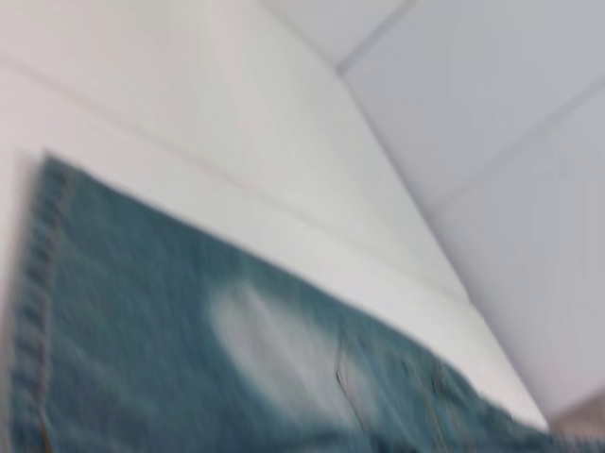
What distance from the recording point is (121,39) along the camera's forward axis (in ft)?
1.666

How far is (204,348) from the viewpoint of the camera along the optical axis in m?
0.329

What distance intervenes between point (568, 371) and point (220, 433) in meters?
0.740

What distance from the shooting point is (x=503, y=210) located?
98.3 centimetres

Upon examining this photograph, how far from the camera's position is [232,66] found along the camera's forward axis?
0.709m

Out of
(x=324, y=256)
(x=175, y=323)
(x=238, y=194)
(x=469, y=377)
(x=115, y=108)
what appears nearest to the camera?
(x=175, y=323)

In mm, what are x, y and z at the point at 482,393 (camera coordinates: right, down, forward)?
(217, 190, 675)

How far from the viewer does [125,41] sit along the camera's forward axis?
509 mm

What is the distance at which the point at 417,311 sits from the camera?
0.678 meters

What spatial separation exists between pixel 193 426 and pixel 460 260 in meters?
0.794

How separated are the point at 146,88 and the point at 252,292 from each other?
20.5cm

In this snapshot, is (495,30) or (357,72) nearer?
(495,30)

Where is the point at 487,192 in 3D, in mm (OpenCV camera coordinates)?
(332, -65, 1006)

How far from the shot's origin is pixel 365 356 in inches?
18.67

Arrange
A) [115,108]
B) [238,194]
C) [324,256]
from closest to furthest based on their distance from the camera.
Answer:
[115,108] → [238,194] → [324,256]

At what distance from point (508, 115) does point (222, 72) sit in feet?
1.885

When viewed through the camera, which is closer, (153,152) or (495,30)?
(153,152)

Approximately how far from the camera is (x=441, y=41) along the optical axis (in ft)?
3.655

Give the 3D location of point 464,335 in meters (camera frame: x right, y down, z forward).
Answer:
(0.224, 0.140, 0.768)

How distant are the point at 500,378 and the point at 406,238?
0.231 metres

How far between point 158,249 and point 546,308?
0.743 metres

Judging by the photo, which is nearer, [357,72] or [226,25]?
[226,25]

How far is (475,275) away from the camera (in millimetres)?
982
